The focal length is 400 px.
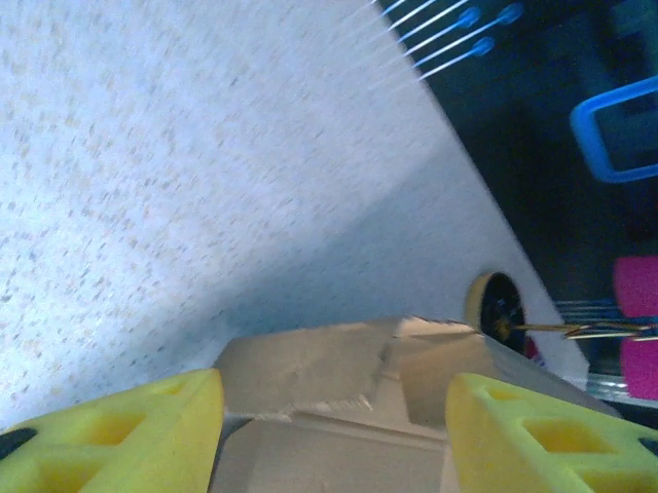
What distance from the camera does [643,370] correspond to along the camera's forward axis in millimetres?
506

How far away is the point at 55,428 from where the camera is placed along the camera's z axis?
0.064m

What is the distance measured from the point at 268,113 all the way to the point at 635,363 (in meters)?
0.548

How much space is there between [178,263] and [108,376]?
0.084 m

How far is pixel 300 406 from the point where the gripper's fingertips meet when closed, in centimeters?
9.3

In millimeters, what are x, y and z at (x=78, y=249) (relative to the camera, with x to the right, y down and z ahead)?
(-153, 2, 243)

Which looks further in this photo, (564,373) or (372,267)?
(564,373)

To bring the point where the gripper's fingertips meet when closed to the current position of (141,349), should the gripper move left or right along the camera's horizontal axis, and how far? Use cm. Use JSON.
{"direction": "left", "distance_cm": 12.4}

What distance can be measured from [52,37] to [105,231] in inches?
4.86

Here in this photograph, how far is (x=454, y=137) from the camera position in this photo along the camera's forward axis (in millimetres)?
564

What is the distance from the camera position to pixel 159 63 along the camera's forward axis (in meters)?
0.289

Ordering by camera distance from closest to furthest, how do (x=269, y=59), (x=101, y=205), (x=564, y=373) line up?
(x=101, y=205) → (x=269, y=59) → (x=564, y=373)

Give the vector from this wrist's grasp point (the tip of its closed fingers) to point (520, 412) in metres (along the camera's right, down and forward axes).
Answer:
(0.033, -0.005, -0.023)

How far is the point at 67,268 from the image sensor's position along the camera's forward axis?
238mm

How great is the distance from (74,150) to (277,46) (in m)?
0.203

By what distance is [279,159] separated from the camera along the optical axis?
1.158ft

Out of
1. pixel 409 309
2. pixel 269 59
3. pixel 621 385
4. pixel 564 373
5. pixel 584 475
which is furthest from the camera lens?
pixel 621 385

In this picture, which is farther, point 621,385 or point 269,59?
point 621,385

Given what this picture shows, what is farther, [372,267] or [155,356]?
[372,267]

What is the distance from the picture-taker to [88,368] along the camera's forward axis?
24.0 centimetres

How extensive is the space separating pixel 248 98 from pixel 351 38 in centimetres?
16.8

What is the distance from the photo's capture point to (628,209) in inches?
21.17

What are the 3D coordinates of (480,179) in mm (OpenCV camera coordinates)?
(230, -101, 604)

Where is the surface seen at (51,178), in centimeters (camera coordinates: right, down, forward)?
(-16.6, -4.1, 23.7)

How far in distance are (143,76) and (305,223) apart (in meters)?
0.171

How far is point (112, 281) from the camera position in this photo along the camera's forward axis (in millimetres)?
254

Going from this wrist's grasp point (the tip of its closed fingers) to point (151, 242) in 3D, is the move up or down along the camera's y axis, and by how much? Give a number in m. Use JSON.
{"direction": "up", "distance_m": 0.036}
